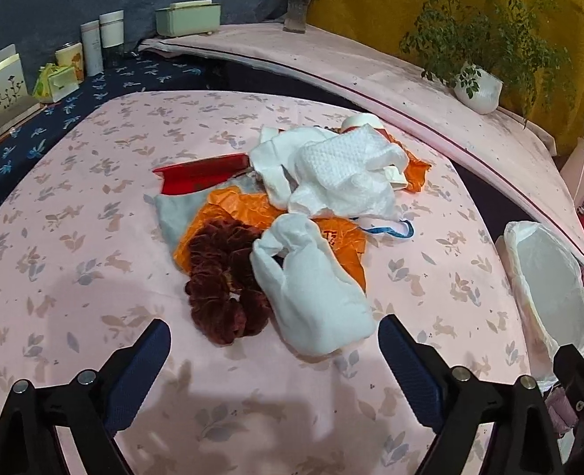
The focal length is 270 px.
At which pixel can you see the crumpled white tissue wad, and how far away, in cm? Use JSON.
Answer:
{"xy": [309, 290], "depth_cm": 16.4}

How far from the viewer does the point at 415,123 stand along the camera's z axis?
42.9 cm

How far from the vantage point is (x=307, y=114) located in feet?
1.352

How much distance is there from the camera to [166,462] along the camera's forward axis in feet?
0.370

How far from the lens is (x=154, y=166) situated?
0.920 feet

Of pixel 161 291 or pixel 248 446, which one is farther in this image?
pixel 161 291

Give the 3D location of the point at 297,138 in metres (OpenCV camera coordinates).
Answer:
(0.006, -0.096, 0.252)

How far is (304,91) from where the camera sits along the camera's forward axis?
511 mm

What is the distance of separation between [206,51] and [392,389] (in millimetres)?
784

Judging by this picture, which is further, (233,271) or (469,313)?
(469,313)

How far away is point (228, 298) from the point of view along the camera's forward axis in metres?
0.174

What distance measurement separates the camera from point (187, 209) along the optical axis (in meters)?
0.236

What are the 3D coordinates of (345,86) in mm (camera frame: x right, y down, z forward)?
(109, -291, 463)

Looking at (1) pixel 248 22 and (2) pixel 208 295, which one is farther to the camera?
(1) pixel 248 22

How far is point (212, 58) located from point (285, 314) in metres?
0.685

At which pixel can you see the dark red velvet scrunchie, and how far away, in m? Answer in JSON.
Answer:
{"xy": [223, 281], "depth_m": 0.180}

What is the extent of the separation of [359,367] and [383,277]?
0.086 meters

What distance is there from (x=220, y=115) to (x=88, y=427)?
408 millimetres

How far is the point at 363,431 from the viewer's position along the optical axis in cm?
14.7
